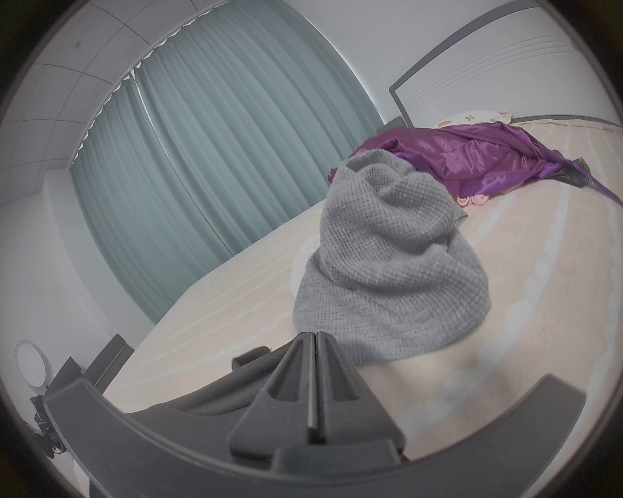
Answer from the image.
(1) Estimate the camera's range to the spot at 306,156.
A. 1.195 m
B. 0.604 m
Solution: A. 1.195 m
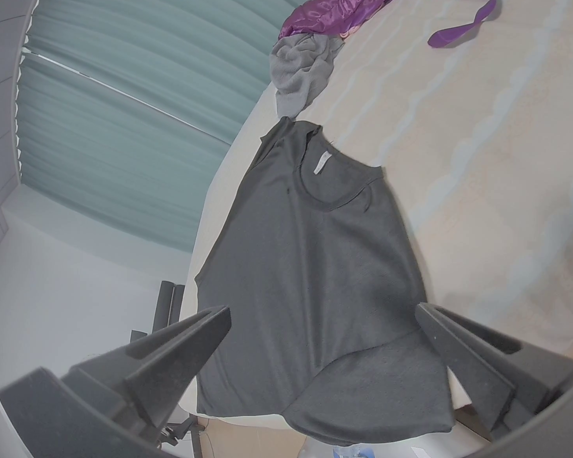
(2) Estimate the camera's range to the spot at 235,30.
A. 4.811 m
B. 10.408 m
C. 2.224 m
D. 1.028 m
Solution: D. 1.028 m
